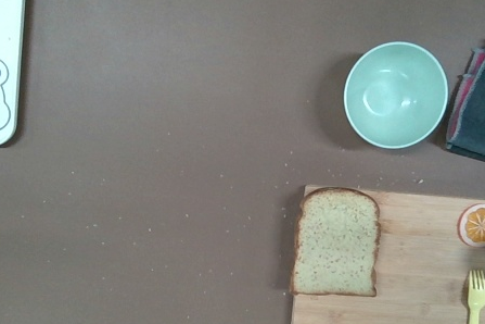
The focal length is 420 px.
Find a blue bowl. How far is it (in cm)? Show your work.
Location: (395, 92)
Endpoints: (396, 41), (396, 148)
Apparent span = 148 - 41 = 107 px
Real span ≈ 12.0 cm
Distance = focal length × real span / apparent span = 420 × 12.0 / 107 = 47.1 cm
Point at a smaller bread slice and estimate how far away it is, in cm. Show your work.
Location: (337, 228)
Endpoints: (334, 294), (337, 188)
Apparent span = √((337 - 334)² + (294 - 188)²) = 106 px
Real span ≈ 13.9 cm
Distance = focal length × real span / apparent span = 420 × 13.9 / 106 = 55.1 cm
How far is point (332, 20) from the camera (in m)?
0.515
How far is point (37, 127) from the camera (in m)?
0.544
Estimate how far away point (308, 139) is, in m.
0.544
